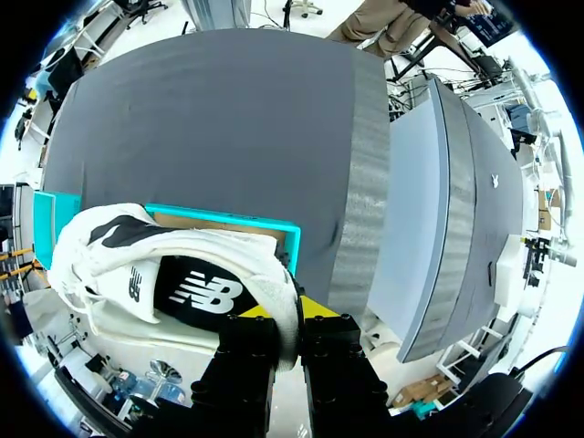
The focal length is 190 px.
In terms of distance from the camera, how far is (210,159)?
0.425 meters

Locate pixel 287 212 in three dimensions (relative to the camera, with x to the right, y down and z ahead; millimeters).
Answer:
(-6, -27, 456)

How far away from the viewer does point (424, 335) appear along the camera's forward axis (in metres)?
0.562

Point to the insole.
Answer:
(196, 295)

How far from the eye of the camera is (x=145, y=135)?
1.293ft

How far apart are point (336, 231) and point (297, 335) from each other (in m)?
0.402

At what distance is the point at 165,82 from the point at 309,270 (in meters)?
0.716

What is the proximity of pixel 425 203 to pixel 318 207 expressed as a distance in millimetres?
527

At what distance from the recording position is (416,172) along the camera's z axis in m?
0.710

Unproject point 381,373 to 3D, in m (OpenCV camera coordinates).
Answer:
(0.622, 1.019, 0.902)

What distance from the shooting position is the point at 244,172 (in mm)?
437

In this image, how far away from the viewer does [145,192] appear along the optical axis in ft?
1.342

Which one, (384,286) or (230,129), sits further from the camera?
(384,286)

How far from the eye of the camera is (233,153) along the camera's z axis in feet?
1.412

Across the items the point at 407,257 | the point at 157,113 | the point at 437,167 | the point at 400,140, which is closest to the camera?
the point at 157,113

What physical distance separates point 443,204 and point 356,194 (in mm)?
410

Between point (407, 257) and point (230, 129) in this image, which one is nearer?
point (230, 129)

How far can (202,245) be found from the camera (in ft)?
0.310
